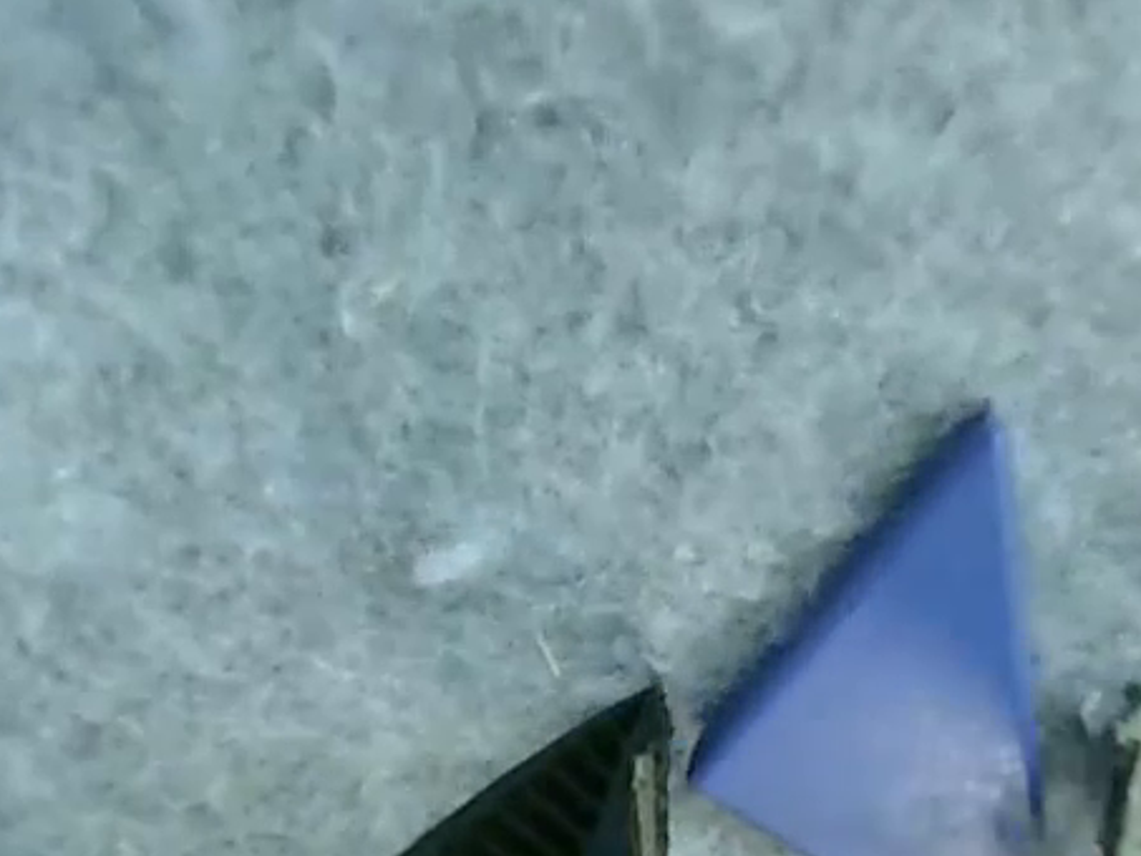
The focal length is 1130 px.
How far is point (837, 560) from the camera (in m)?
0.108
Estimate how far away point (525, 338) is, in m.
0.100
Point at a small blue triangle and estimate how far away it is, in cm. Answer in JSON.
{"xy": [877, 741], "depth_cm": 11.1}
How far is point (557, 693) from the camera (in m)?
0.115
